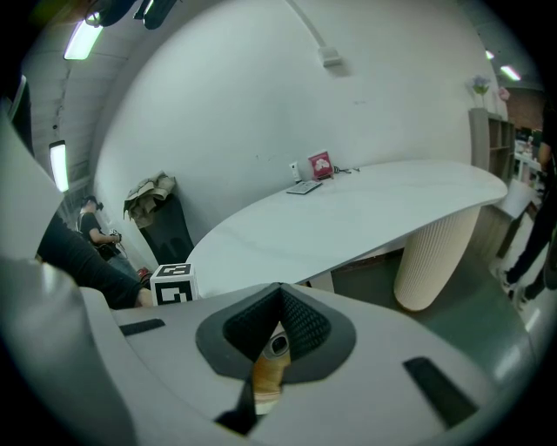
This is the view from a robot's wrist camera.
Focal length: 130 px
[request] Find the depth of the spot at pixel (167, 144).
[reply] 66 centimeters
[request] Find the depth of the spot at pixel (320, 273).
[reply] 19 centimeters
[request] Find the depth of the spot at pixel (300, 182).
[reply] 65 centimeters
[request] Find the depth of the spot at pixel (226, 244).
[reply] 39 centimeters
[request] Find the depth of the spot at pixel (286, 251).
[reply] 27 centimeters
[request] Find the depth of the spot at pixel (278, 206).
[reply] 50 centimeters
